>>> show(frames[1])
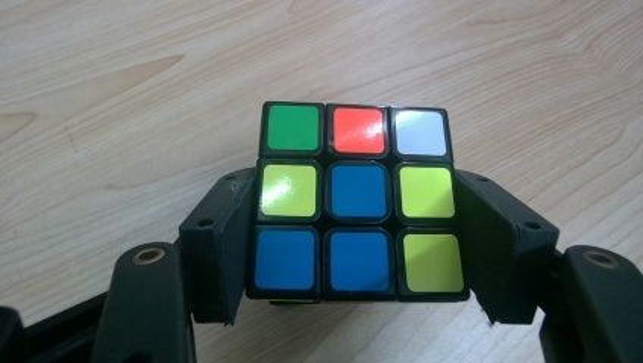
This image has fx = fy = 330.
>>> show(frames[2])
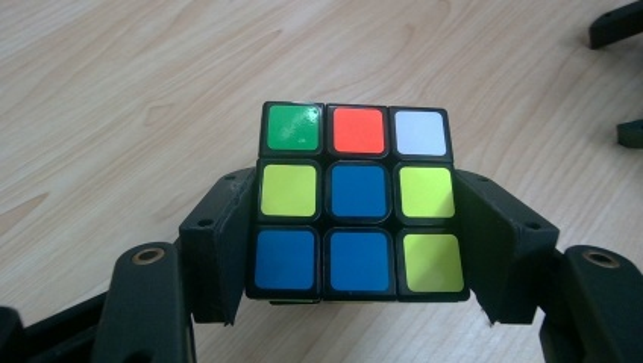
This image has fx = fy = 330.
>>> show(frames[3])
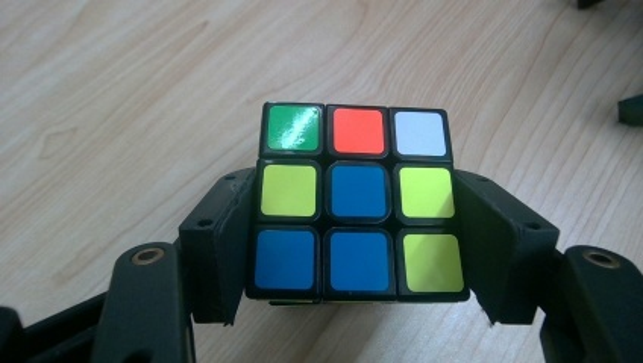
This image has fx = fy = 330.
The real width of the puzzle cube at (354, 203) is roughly 5.3 centimeters.
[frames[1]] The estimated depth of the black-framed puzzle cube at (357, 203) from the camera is 8.7 centimeters.
